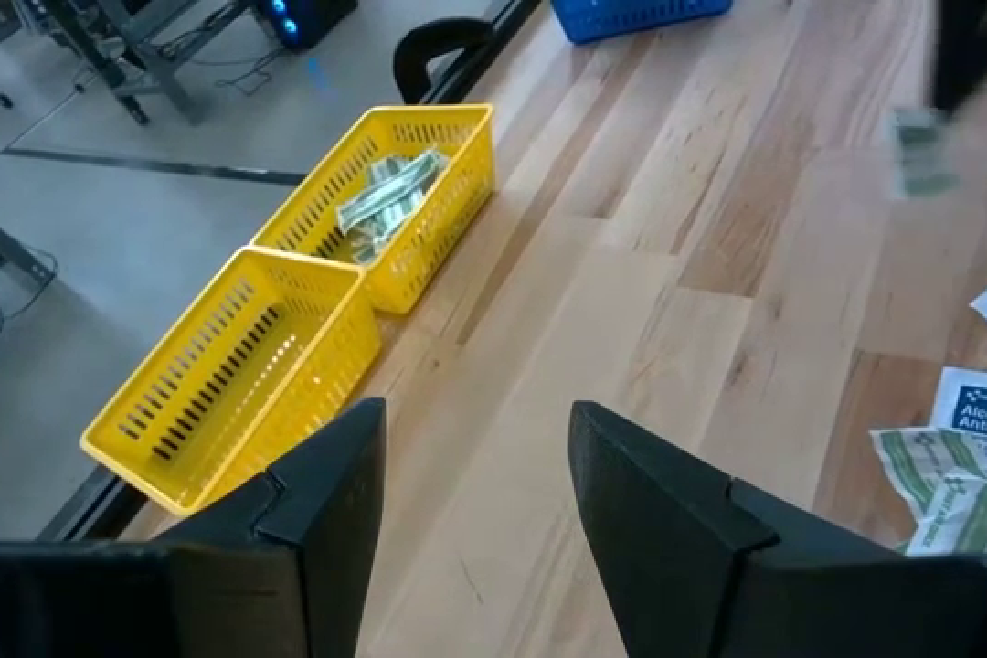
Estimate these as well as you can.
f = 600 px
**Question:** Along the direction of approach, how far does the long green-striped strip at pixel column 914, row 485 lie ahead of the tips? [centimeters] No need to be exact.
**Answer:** Close to 8 cm.

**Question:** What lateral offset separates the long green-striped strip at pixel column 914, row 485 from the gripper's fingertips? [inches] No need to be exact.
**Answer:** For the long green-striped strip at pixel column 914, row 485: 6 in to the right.

